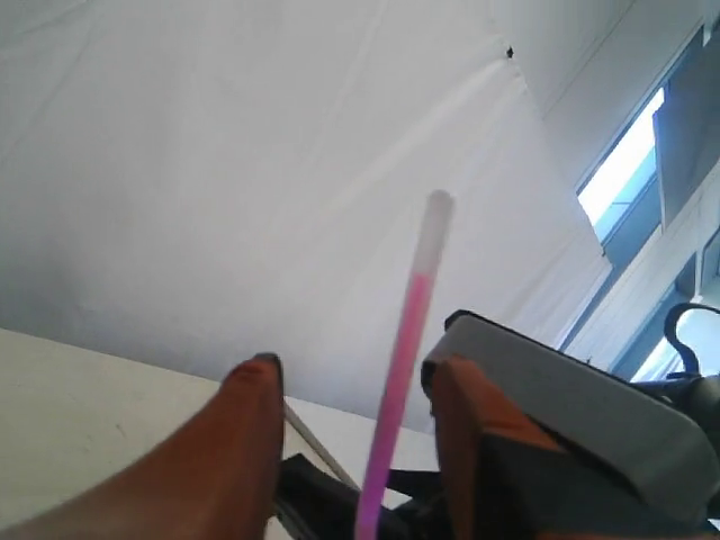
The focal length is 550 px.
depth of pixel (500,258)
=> Approx. 49.6 inches
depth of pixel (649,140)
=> Approx. 89.8 inches
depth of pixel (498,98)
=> Approx. 41.4 inches
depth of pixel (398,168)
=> Approx. 36.7 inches
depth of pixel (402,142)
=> Approx. 36.0 inches
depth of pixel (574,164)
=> Approx. 65.5 inches
